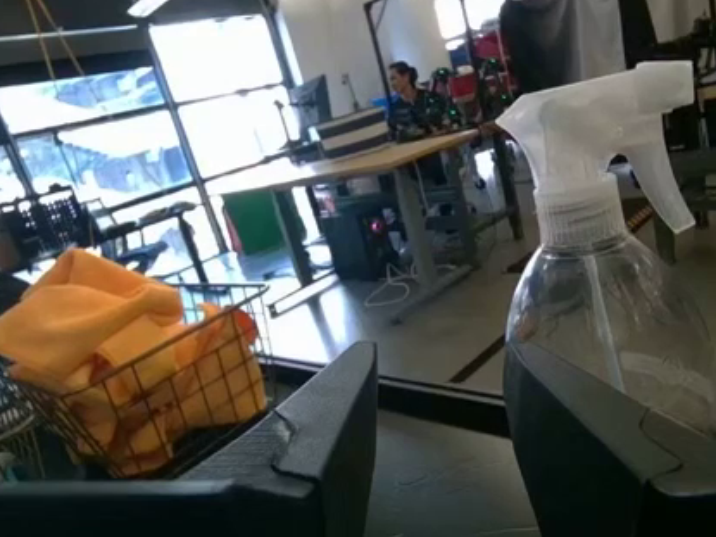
1. Camera distance of the surface at (537, 30)?
[A] 448 cm [B] 296 cm [C] 196 cm
A
2. Give me the depth of the surface at (12, 218).
[A] 808 cm [B] 561 cm [C] 390 cm
C
3. Estimate how far from the lens the surface at (62, 380) is.
[A] 47 cm [B] 33 cm [C] 23 cm [D] 16 cm
A
4. Estimate how far from the lens the surface at (76, 444) is.
[A] 25 cm [B] 5 cm [C] 53 cm [D] 11 cm
C
5. Let me know the depth of the surface at (489, 354).
[A] 234 cm [B] 406 cm
A
6. From the camera, how far is the surface at (482, 323)?
[A] 642 cm [B] 413 cm [C] 265 cm [D] 999 cm
C
